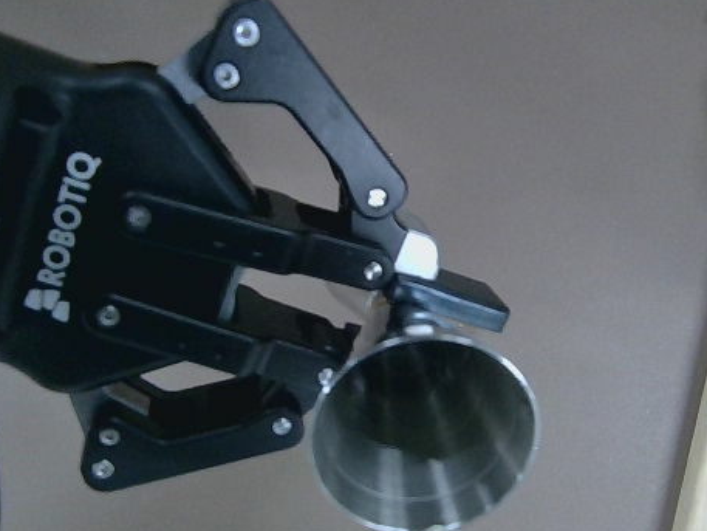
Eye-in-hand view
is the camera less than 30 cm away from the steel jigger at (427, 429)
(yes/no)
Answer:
Yes
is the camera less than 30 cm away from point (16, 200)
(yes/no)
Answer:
Yes
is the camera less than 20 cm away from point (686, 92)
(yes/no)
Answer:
No
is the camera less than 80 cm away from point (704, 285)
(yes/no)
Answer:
Yes
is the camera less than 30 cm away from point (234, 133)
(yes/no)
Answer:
No
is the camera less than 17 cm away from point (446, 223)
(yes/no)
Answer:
No
